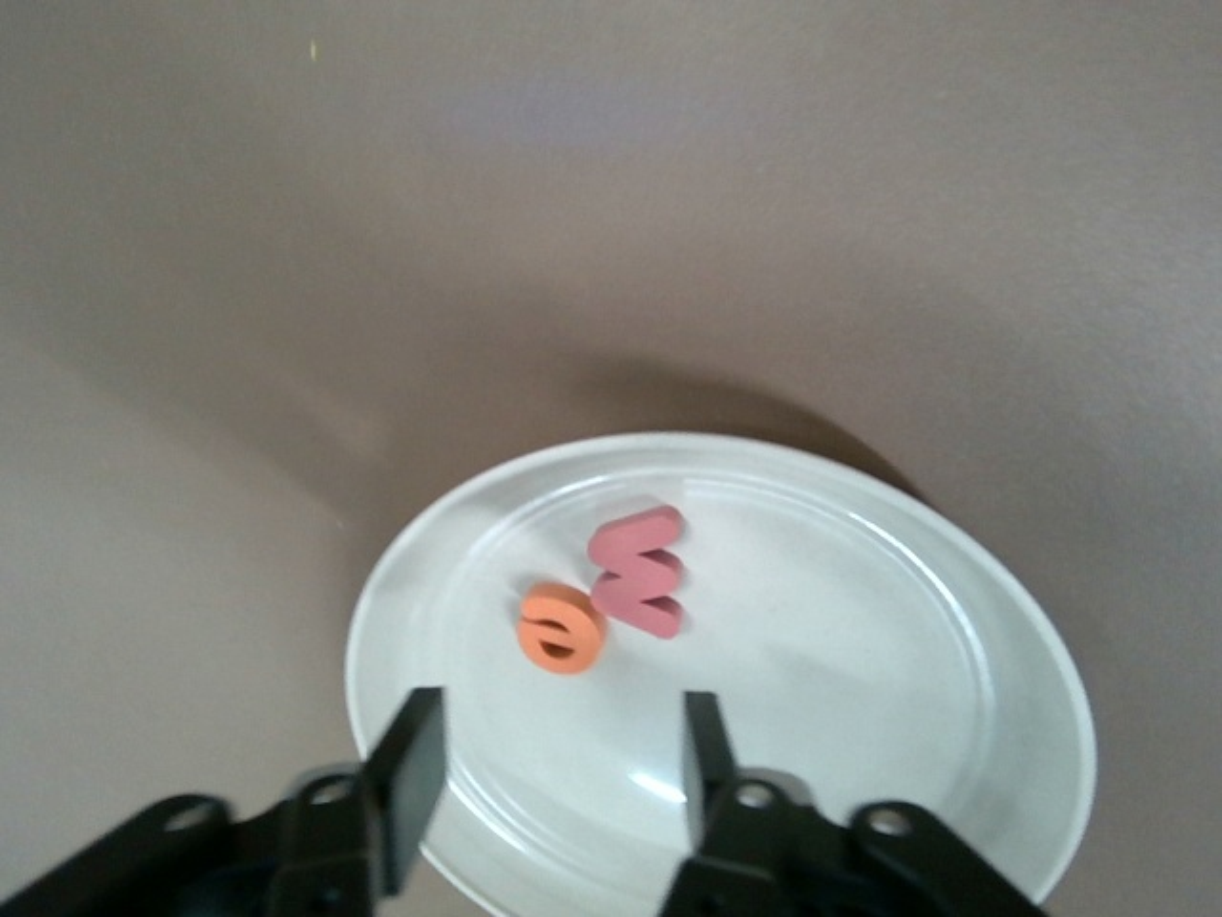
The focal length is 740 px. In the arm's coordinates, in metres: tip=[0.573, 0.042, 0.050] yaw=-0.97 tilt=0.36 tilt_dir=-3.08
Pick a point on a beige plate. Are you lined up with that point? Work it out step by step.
Beige plate: pixel (919, 633)
Where the gripper would land: (605, 612)
Error right in the picture ≈ 0.081 m
Error up in the picture ≈ 0.004 m
Picture right, in the arm's axes = (cos(yaw), sin(yaw)) = (cos(-0.97), sin(-0.97)) = (0.565, -0.825)
Picture up, in the arm's axes = (-sin(yaw), cos(yaw)) = (0.825, 0.565)
Move = error right × picture right + error up × picture up = 0.081 × (0.565, -0.825) + 0.004 × (0.825, 0.565) = (0.049, -0.065) m
Goal = tip + move = (0.573, 0.042) + (0.049, -0.065) = (0.622, -0.023) m
Length of the move = √(0.049² + (-0.065)²) = 0.081 m
Lined up (within 0.02 m)? 0.081 ≥ 0.02, so no
